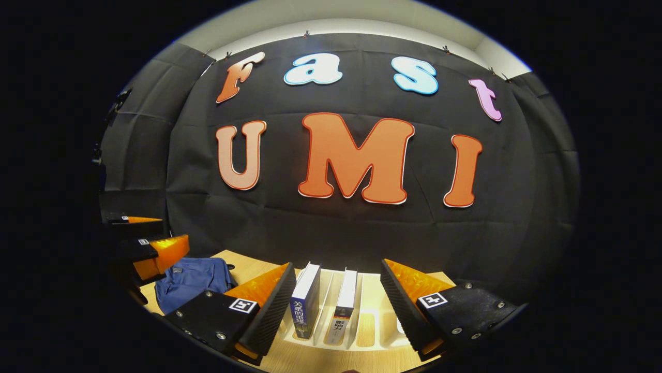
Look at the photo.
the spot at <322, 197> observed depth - 537 millimeters
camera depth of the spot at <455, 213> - 488 millimeters
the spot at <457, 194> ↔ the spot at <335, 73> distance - 651 millimeters
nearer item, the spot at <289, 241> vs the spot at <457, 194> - the spot at <457, 194>
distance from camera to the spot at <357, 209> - 535 millimeters
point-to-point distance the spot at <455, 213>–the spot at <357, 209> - 381 millimeters
